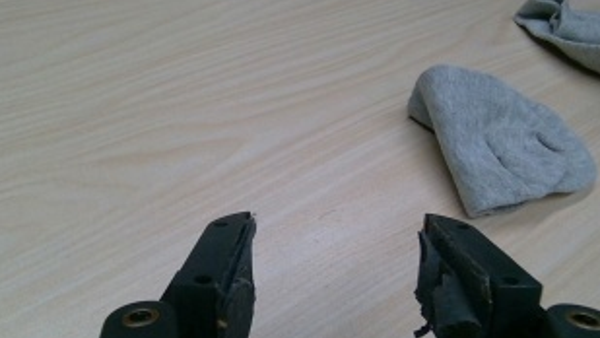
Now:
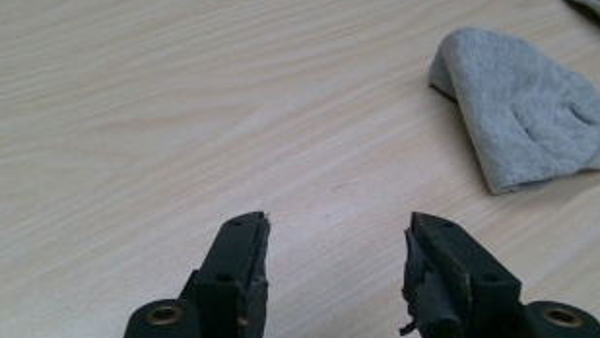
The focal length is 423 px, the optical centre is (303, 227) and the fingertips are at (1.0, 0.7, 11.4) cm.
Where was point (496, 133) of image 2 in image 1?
[471, 161]
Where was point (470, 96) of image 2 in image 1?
[446, 127]
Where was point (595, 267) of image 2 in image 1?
[566, 284]
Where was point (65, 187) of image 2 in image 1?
[67, 218]
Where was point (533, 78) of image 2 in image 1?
[502, 110]
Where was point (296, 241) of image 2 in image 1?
[287, 266]
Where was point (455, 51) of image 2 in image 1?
[430, 87]
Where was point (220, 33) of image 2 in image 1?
[212, 71]
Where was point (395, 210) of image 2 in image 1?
[379, 234]
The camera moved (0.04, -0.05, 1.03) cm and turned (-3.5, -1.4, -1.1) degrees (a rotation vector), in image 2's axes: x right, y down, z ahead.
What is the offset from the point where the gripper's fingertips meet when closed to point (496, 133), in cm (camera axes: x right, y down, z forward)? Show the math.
In image 1: (471, 161)
Lens distortion: small
Without the rotation = (471, 161) rotated by (3.5, 1.4, 1.1) degrees = (487, 137)
Parallax in x = 487 - 496 = -9 px, too small to triangulate
Depth ≈ 17.3 cm
Right of the camera = (x - centre x) * depth / focal length = (496 - 303) * 17.3 / 423 = 7.9 cm
Down from the camera = (y - centre y) * depth / focal length = (133 - 227) * 17.3 / 423 = -3.8 cm
From the fingertips = (right, down, depth) - fingertips = (7.9, -3.8, 17.3) - (1.0, 0.7, 11.4) = (6.9, -4.5, 5.9) cm
Between the fingers? no
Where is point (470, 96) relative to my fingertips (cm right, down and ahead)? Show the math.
In image 1: (446, 127)
Lens distortion: small
Without the rotation = (446, 127) rotated by (3.5, 1.4, 1.1) degrees = (462, 101)
Parallax in x = 462 - 470 = -8 px, too small to triangulate
Depth ≈ 18.0 cm
Right of the camera = (x - centre x) * depth / focal length = (470 - 303) * 18.0 / 423 = 7.1 cm
Down from the camera = (y - centre y) * depth / focal length = (96 - 227) * 18.0 / 423 = -5.6 cm
From the fingertips = (right, down, depth) - fingertips = (7.1, -5.6, 18.0) - (1.0, 0.7, 11.4) = (6.1, -6.3, 6.6) cm
Between the fingers? no
